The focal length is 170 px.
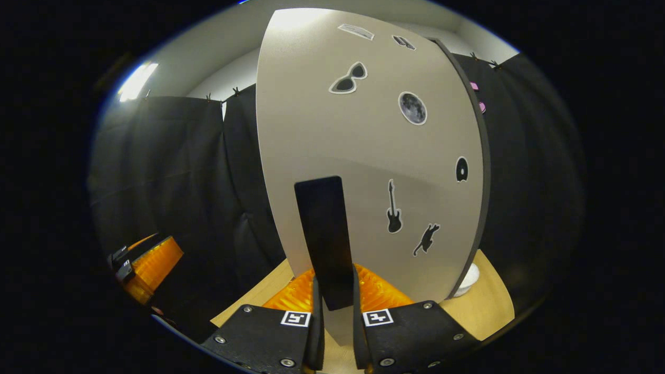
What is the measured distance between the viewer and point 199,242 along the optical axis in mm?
728

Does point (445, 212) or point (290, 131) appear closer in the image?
point (290, 131)

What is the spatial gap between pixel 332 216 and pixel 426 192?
0.323 feet

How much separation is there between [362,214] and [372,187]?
0.028 meters

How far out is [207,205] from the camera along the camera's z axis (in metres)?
0.845

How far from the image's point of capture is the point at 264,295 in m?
0.467

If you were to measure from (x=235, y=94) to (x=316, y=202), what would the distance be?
146.2 cm

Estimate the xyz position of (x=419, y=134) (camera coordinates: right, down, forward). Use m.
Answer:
(0.083, -0.058, 0.140)

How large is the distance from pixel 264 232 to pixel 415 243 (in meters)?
1.096

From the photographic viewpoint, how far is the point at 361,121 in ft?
0.423

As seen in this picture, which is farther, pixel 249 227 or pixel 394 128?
pixel 249 227

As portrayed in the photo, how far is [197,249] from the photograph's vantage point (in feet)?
2.299

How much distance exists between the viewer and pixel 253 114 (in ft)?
3.183

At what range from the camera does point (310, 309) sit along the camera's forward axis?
0.074 m

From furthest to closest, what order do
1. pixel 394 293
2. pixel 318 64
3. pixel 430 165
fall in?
pixel 430 165 > pixel 318 64 > pixel 394 293

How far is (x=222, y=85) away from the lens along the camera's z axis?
1.156 m

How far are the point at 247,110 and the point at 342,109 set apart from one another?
118.5 cm

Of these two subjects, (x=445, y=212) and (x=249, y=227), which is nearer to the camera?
(x=445, y=212)

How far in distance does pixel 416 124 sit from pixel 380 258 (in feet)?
0.511

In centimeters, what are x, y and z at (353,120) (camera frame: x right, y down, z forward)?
(1.7, -6.2, 12.7)

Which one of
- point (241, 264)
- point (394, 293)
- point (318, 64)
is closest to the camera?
point (394, 293)

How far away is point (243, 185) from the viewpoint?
104.2 centimetres

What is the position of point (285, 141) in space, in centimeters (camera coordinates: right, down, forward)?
(-3.5, -3.8, 12.0)
